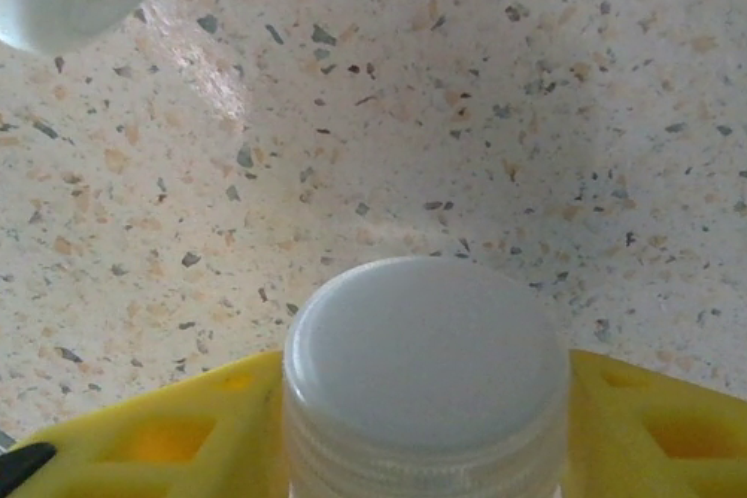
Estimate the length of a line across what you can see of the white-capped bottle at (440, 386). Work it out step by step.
Real size ≈ 3.6 cm
Opposite edges: (285, 386), (568, 386)
Apparent size = 568 - 285 = 283 px
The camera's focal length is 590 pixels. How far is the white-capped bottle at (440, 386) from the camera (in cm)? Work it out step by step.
Distance from the camera = focal length · real size / apparent size = 590 · 3.6 / 283 = 7.5 cm
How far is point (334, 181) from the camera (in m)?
0.10
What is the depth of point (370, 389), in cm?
7.2
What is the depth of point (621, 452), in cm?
6.2
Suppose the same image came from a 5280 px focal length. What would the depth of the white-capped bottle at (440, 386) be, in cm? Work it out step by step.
Distance from the camera = focal length · real size / apparent size = 5280 · 3.6 / 283 = 67.2 cm
